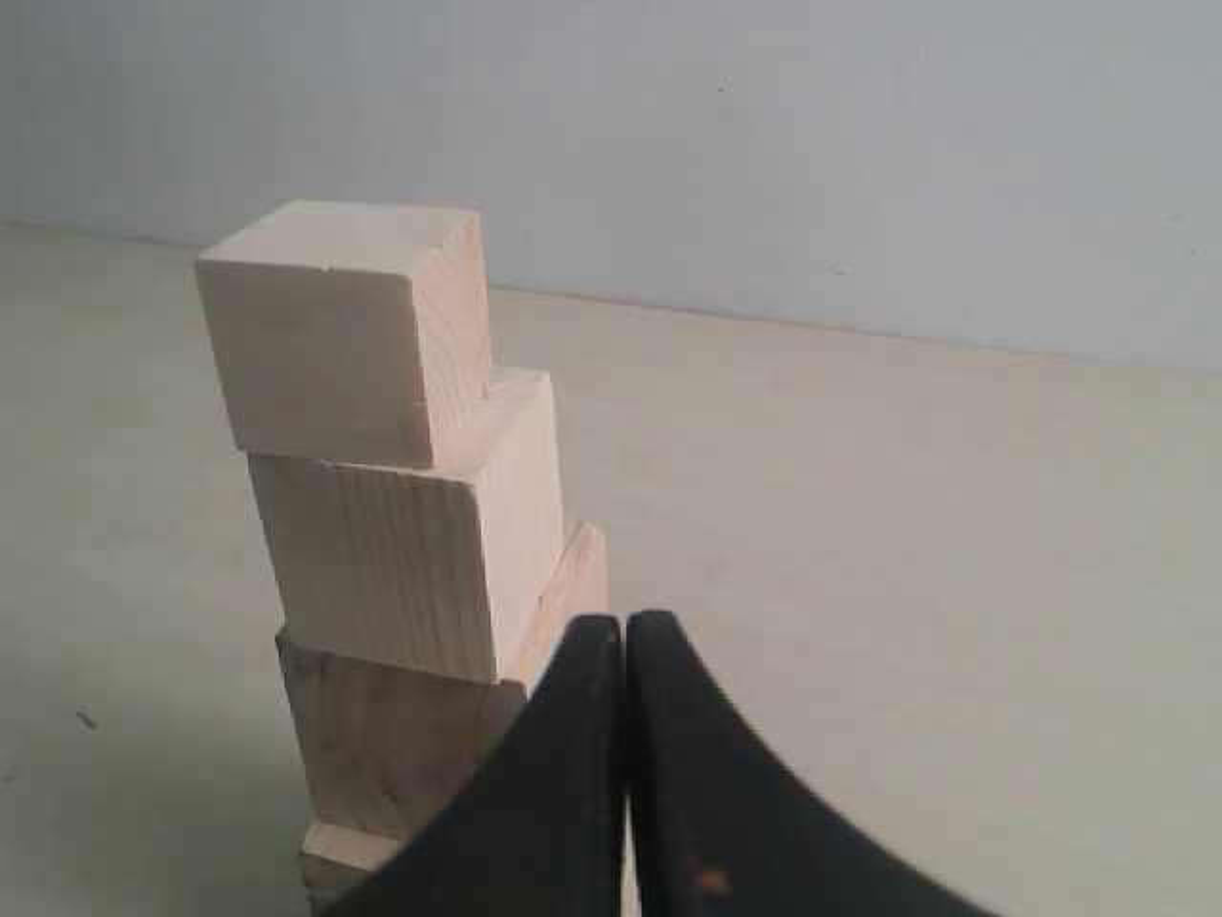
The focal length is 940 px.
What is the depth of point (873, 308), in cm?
66.1
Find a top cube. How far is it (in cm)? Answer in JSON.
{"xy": [346, 310], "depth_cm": 16.1}
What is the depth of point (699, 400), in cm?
60.1
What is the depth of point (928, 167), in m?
0.596
